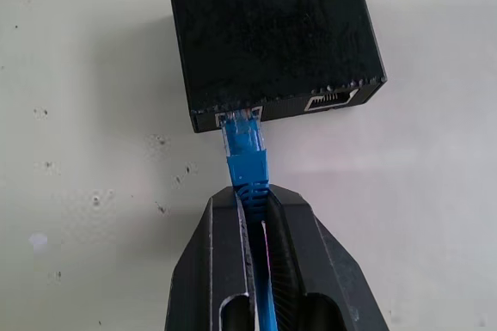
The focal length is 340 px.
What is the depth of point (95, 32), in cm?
11.5
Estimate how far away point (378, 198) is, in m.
0.10
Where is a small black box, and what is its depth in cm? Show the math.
Pixel: (279, 42)
Edges: (181, 53), (370, 21)
Span in pixels = √((370 − 181)² + (53 − 21)²) = 192 px
True span ≈ 5.3 cm
Depth = focal length × true span / span in pixels = 340 × 5.3 / 192 = 9.4 cm
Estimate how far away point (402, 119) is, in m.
0.11
